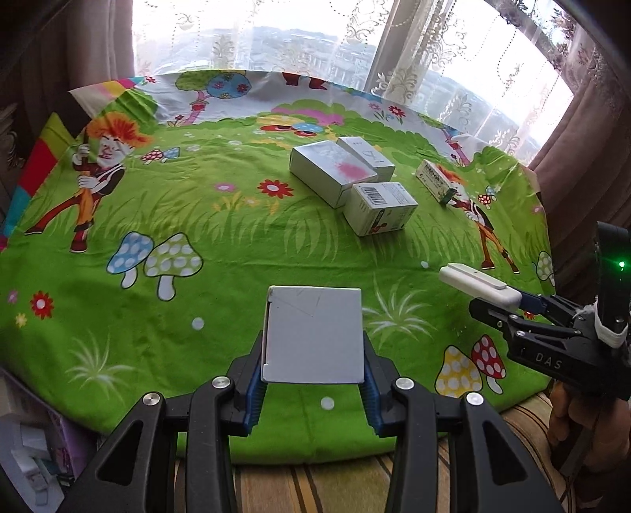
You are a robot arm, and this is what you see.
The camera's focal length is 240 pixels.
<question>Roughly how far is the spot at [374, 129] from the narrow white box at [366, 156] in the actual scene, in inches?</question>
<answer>8.3</answer>
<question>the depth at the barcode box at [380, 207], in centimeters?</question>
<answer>22.0</answer>
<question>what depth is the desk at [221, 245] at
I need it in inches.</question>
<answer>8.3</answer>
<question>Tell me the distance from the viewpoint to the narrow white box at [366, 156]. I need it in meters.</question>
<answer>0.287</answer>
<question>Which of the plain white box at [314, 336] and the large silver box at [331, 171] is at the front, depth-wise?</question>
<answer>plain white box</answer>
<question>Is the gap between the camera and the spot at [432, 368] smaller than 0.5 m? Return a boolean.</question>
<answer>true</answer>
